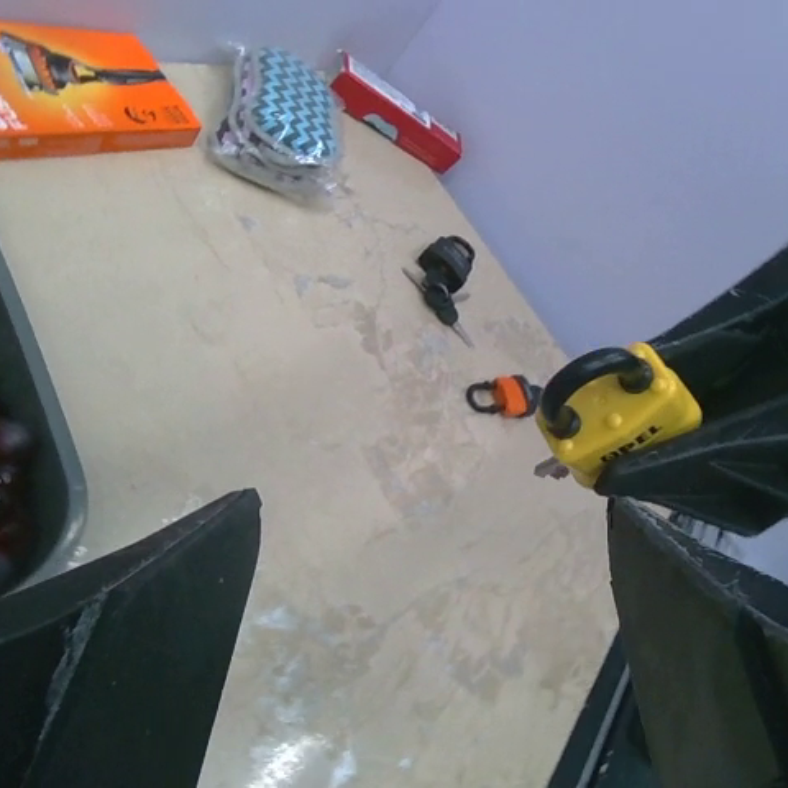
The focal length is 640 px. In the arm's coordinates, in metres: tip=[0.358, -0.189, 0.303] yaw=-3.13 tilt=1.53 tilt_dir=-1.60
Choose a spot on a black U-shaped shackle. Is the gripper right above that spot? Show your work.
Black U-shaped shackle: at (603, 361)
Going straight down, the gripper lands at: (87, 724)
Gap right in the image ≈ 0.050 m
Gap up in the image ≈ 0.058 m
Image right, in the arm's axes = (cos(yaw), sin(yaw)) = (cos(-3.13), sin(-3.13)) = (-1.000, -0.012)
Image up, in the arm's axes = (-sin(yaw), cos(yaw)) = (0.012, -1.000)
Move = gap right · image right + gap up · image up = 0.050 · (-1.000, -0.012) + 0.058 · (0.012, -1.000) = (-0.049, -0.059) m
New position = tip + move = (0.358, -0.189) + (-0.049, -0.059) = (0.309, -0.248) m
Distance to move = √((-0.049)² + (-0.059)²) = 0.077 m
Lined up (within 0.02 m)? 0.077 ≥ 0.02, so no
